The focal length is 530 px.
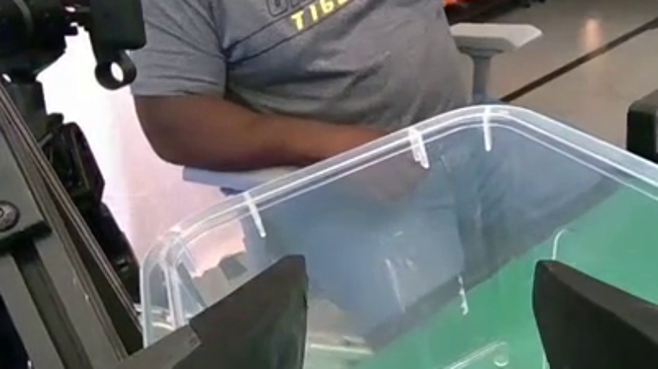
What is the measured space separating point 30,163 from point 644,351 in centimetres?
17.7

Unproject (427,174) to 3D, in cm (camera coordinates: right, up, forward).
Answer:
(5.4, 0.5, 28.5)

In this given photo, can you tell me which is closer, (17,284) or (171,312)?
(17,284)

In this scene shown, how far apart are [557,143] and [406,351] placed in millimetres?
169

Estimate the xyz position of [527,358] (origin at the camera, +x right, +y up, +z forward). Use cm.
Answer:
(12.8, -11.2, 32.9)

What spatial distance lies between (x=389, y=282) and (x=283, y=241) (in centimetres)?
7.8

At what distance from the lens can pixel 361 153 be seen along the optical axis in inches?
10.74

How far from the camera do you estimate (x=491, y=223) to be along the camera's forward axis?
0.305 metres

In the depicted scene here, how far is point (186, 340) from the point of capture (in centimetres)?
7.1

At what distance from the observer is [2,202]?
0.162 meters

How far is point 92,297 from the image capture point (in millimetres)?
172

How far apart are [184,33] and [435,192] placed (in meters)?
0.394

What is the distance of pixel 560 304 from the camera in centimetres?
9.0

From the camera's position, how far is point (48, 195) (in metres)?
0.178

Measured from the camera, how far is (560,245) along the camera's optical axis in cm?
27.5

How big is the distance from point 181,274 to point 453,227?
15.5cm

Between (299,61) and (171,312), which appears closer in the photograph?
(171,312)

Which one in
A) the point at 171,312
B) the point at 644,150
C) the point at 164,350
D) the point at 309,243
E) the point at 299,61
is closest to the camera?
the point at 164,350

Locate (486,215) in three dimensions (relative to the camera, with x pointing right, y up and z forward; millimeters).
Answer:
(92, -18, 303)

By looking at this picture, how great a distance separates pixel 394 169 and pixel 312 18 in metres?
0.354

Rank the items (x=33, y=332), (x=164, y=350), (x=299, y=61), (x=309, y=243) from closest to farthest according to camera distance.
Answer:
(x=164, y=350), (x=33, y=332), (x=309, y=243), (x=299, y=61)

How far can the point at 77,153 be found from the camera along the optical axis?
436 millimetres

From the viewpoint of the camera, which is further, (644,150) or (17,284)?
(644,150)
